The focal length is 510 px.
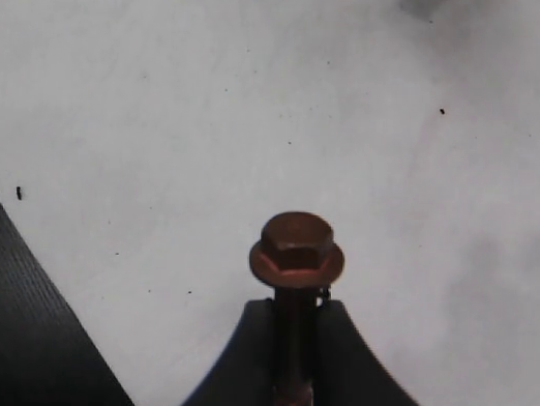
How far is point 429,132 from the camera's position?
1.006 feet

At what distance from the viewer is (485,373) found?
29.3 centimetres

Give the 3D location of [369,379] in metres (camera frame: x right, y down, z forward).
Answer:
(0.016, 0.029, 0.084)

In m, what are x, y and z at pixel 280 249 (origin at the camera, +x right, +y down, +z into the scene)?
(0.002, 0.008, 0.093)

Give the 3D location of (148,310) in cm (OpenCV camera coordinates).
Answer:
(-7.2, 6.4, 31.1)

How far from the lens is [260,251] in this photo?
9.9 centimetres

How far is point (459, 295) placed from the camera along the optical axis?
29.7cm

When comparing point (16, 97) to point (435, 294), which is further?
point (16, 97)

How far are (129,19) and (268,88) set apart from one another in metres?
0.100

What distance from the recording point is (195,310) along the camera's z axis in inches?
12.15

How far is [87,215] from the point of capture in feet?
1.045

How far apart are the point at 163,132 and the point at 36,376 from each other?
0.532 ft

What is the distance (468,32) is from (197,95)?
0.174 m

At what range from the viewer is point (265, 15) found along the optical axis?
32.1 centimetres

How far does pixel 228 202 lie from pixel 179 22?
12.0cm

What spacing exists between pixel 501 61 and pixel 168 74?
8.17 inches

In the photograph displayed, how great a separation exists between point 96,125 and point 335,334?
265 millimetres

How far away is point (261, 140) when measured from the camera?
0.314 metres

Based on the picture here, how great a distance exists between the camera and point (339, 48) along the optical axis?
31.5 centimetres
